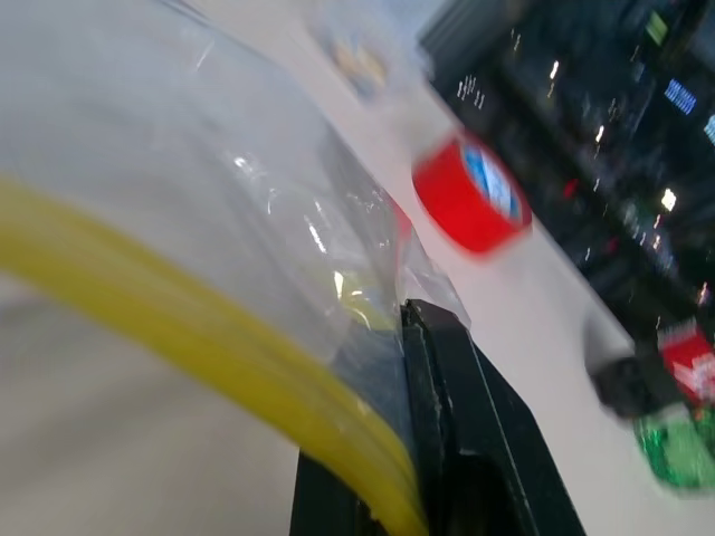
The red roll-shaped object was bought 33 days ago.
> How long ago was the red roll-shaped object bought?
33 days ago
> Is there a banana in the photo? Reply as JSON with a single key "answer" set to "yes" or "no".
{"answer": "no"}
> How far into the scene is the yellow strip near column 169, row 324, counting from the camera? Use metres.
0.072 m
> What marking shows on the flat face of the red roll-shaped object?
Blue and white printing
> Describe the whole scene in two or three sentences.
A black gripper holds a clear plastic bag with a yellow band along it, above a pale surface. Behind it are a red roll-shaped object and, at the right, some blurry black, red and green items. A dark area dotted with small lights fills the upper right.
